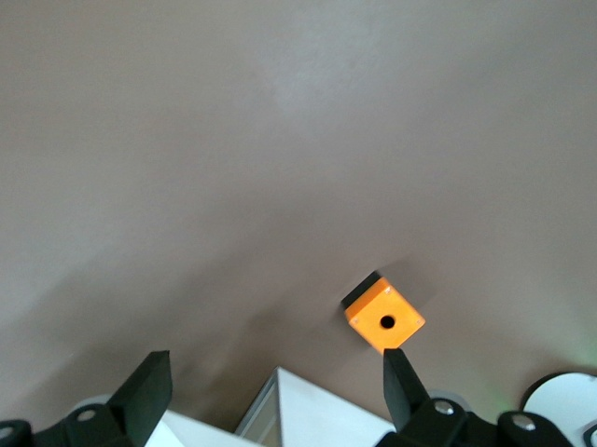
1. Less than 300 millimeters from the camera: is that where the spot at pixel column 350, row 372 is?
no
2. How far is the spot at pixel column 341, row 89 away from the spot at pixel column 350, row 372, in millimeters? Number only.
417
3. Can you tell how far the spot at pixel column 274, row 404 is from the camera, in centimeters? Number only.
49.0
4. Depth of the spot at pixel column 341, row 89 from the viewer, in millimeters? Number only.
466
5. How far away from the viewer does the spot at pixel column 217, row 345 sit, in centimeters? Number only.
53.5
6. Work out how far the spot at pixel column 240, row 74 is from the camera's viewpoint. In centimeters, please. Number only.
45.3
